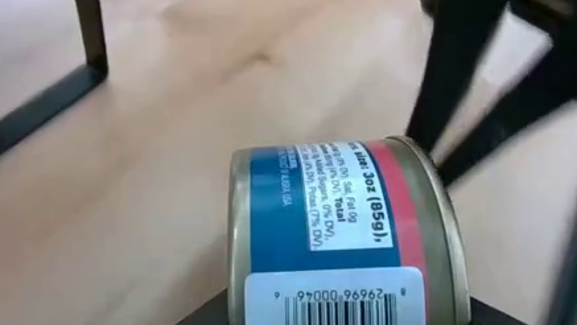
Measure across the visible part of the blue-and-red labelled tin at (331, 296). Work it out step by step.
Actual size ≈ 4.4 cm
Endpoints: (230, 297), (467, 295)
Apparent size = √((467 − 230)² + (297 − 295)²) = 237 px
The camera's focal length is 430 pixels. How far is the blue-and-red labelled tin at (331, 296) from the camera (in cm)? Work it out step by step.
Depth = focal length × actual size / apparent size = 430 × 4.4 / 237 = 8.0 cm
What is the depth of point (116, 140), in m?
0.168
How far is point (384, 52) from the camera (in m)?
0.241
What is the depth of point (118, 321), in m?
0.141
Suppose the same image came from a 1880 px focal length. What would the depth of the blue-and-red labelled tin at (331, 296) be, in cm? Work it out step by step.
Depth = focal length × actual size / apparent size = 1880 × 4.4 / 237 = 34.9 cm
